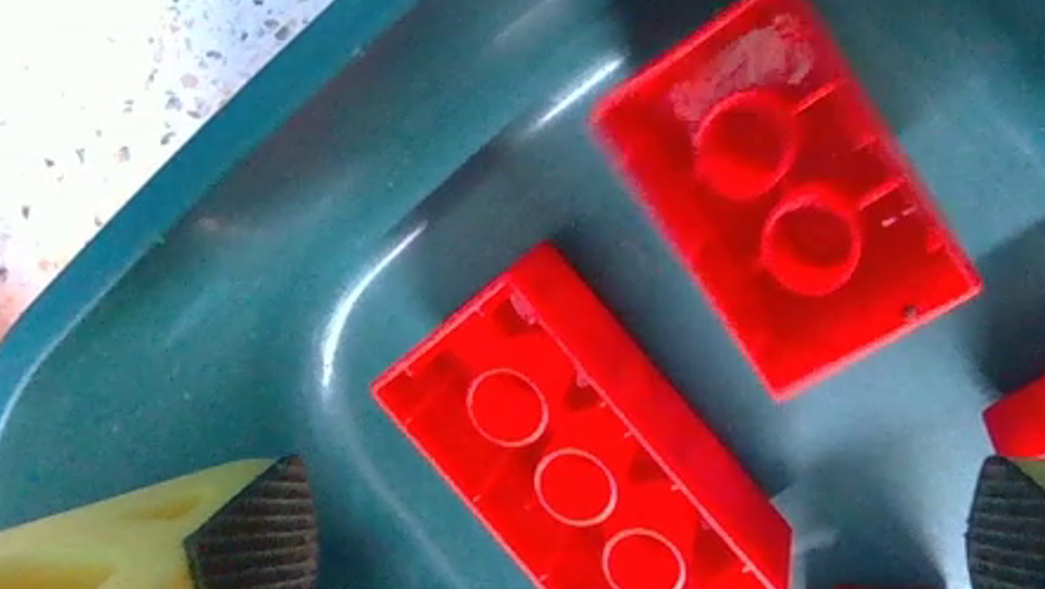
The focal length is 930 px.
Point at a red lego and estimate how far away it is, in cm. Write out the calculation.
Location: (537, 408)
Edges: (510, 552), (684, 403)
Size in the image = sqrt((684 - 510)^2 + (552 - 403)^2) = 229 px
True size ≈ 3.5 cm
Depth = focal length * true size / size in the image = 930 * 3.5 / 229 = 14.2 cm
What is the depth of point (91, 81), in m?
0.172
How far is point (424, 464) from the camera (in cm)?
17.0
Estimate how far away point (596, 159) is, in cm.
15.2
